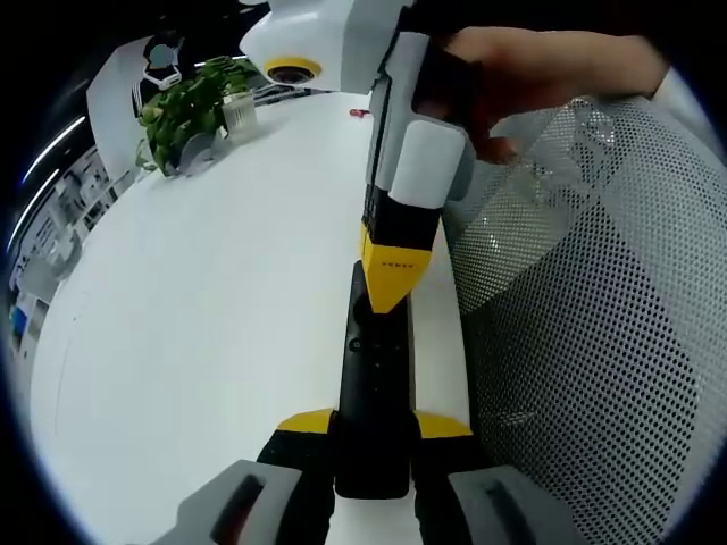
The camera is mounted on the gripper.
### At what distance from the camera does the black remote control at (375, 380) appear (centimeters)? No need to be exact. Number only.
11

### what is distance of the surface at (420, 158) to the camera
[centimeters] No need to be exact. Number only.
7

### How far do you reckon the surface at (420, 158) is from the black remote control at (375, 380) (centimeters)? No need to be exact. Number only.
10

### So how far away from us is the surface at (334, 165) in this picture (centimeters)? No need to be exact. Number only.
32

### Roughly how far is the surface at (334, 165) from the surface at (243, 126) in the actual scene (centimeters)? No need to be exact. Number only.
37

### Estimate how far from the lens the surface at (245, 321) is. [centimeters] No need to be exact. Number only.
16

